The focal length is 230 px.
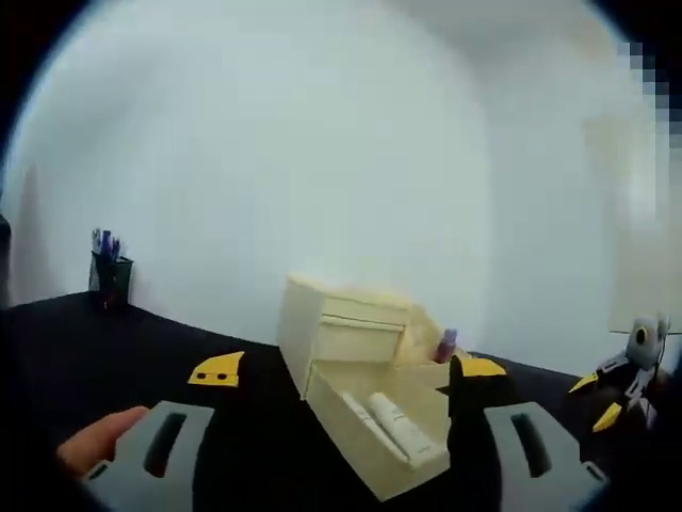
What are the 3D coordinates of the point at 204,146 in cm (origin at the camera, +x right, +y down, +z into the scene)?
(-29.6, -22.9, 36.6)

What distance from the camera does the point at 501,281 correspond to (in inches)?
27.95

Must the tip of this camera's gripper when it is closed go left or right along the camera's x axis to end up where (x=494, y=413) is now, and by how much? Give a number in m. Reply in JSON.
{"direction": "right", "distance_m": 0.055}

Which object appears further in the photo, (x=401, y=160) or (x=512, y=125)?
(x=512, y=125)

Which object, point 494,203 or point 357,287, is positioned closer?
point 357,287

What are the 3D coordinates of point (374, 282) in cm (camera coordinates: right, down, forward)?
(6.9, 6.2, 52.7)

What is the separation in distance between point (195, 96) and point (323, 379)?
0.620 meters

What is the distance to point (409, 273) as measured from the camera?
57.3 cm

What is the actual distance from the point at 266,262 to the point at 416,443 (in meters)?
0.392

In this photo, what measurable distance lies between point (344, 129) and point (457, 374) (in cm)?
55.8

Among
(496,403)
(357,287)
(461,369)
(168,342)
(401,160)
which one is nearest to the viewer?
(496,403)

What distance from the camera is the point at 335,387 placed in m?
0.199

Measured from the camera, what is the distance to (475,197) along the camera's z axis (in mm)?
722

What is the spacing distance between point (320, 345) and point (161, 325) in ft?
1.016

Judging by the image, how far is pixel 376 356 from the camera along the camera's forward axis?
11.39 inches

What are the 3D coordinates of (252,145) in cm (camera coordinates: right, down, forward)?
(-19.8, -23.4, 41.1)

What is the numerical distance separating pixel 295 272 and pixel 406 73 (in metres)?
0.805

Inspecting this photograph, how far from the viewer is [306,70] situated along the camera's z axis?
0.458m

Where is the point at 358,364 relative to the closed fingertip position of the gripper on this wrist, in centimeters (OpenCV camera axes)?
(2.1, 9.5, 15.3)

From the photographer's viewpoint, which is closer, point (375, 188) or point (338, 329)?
point (338, 329)

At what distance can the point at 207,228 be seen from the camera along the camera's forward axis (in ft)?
1.240

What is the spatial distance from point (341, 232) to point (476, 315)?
2.001ft

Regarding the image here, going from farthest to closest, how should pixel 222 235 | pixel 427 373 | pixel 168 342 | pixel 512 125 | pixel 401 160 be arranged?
pixel 512 125 > pixel 401 160 > pixel 222 235 > pixel 427 373 > pixel 168 342

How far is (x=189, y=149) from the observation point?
35.2 centimetres

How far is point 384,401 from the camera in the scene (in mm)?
233

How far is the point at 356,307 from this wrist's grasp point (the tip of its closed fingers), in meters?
0.152

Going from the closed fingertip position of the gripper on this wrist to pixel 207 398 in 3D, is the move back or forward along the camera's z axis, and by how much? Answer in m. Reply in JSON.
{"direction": "back", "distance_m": 0.064}
